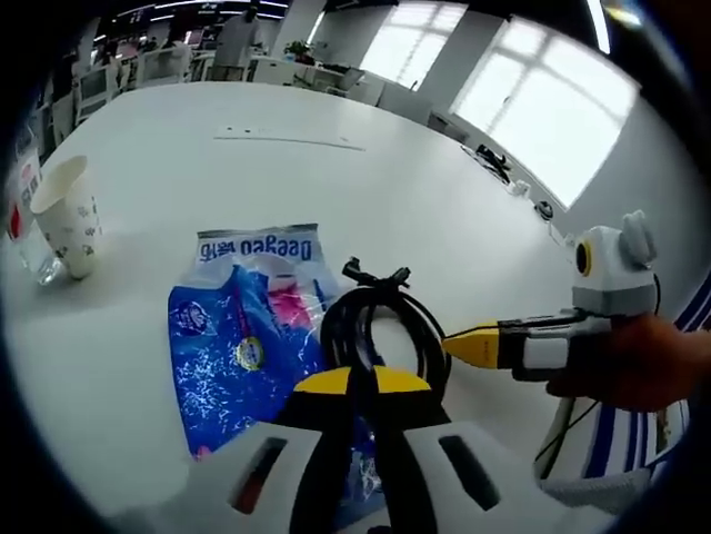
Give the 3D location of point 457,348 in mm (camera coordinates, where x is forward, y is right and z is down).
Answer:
(157, 70, 63)

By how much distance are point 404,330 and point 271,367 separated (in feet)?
0.386

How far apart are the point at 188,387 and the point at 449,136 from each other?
8.198 feet

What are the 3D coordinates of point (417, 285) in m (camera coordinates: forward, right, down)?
(0.235, 0.056, 0.021)

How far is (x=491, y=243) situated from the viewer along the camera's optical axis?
40.2cm

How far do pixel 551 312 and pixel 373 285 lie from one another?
41.7 cm

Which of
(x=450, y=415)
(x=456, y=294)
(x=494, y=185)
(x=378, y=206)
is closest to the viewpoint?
(x=450, y=415)

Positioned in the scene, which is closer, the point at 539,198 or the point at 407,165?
the point at 407,165

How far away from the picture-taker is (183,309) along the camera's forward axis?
10.6 centimetres

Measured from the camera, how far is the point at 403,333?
18.9cm

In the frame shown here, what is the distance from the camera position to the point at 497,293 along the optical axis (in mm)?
296

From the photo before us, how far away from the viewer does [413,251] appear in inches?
10.62

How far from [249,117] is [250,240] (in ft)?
1.194

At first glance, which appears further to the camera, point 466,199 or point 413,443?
point 466,199

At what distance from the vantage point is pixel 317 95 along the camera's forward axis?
70.3 centimetres

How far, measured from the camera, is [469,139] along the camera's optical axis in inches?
84.33

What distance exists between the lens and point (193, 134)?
0.258m
